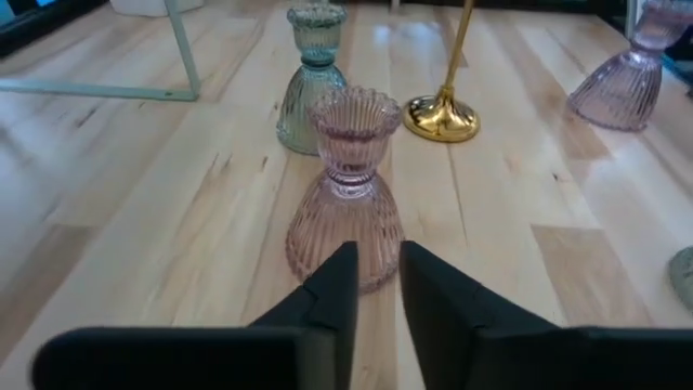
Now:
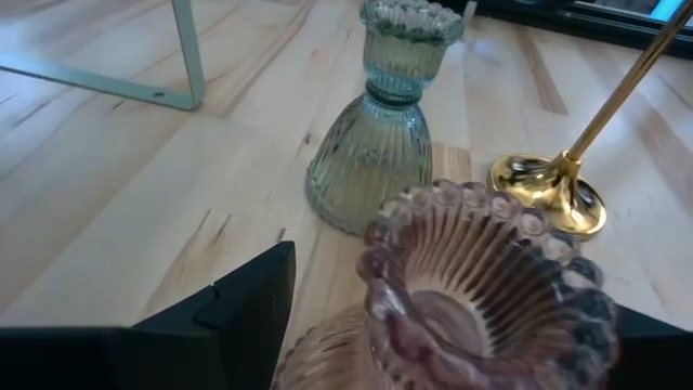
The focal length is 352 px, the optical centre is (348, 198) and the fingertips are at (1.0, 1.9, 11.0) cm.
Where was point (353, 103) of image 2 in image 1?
[297, 73]
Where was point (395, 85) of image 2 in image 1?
[318, 55]
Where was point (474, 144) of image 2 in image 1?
[393, 95]
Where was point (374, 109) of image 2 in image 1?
[309, 73]
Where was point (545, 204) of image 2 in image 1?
[441, 120]
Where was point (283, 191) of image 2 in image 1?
[263, 138]
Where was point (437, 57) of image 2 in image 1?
[336, 34]
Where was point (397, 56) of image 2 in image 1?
[314, 38]
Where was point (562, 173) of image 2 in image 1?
[444, 99]
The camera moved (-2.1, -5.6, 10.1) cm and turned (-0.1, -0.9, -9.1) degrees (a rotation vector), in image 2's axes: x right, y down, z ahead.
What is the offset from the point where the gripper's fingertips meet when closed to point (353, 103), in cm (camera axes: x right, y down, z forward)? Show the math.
Same point in image 1: (297, 73)
Lens distortion: small
Without the rotation = (297, 73) rotated by (0.1, 0.9, 9.1) degrees = (323, 66)
Shift in y = 66 − 103 = -37 px
Pixels from centre = 66 − 198 = -132 px
Depth = (focal length × move down − pixels from centre × move ahead) ÷ shift = (352 × (-5.6) − (-132) × 10.1) ÷ (-37) = (-1971.2 − (-1333.2)) ÷ (-37) = -638 ÷ (-37) = 17.2 cm
Right of the camera = (x − centre x) × depth ÷ focal length = (353 − 348) × 17.2 ÷ 352 = 0.2 cm
Down from the camera = (y − centre y) × depth ÷ focal length = (103 − 198) × 17.2 ÷ 352 = -4.6 cm
From the fingertips = (right, down, depth) − fingertips = (0.2, -4.6, 17.2) − (1.0, 1.9, 11.0) = (-0.8, -6.5, 6.2) cm
Would the fingertips close on that exact spot? no
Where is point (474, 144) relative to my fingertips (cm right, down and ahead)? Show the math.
Same point in image 1: (393, 95)
Lens distortion: small
Without the rotation = (393, 95) rotated by (0.1, 0.9, 9.1) degrees = (414, 103)
Shift in x = 414 − 474 = -60 px
Pixels from centre = 414 − 348 = 66 px
Depth = (focal length × move right − pixels from centre × move ahead) ÷ shift = (352 × (-2.1) − 66 × 10.1) ÷ (-60) = (-739.2 − 666.6) ÷ (-60) = -1405.8 ÷ (-60) = 23.4 cm
Right of the camera = (x − centre x) × depth ÷ focal length = (474 − 348) × 23.4 ÷ 352 = 8.4 cm
Down from the camera = (y − centre y) × depth ÷ focal length = (144 − 198) × 23.4 ÷ 352 = -3.6 cm
From the fingertips = (right, down, depth) − fingertips = (8.4, -3.6, 23.4) − (1.0, 1.9, 11.0) = (7.4, -5.5, 12.4) cm
Would the fingertips close on that exact spot? no
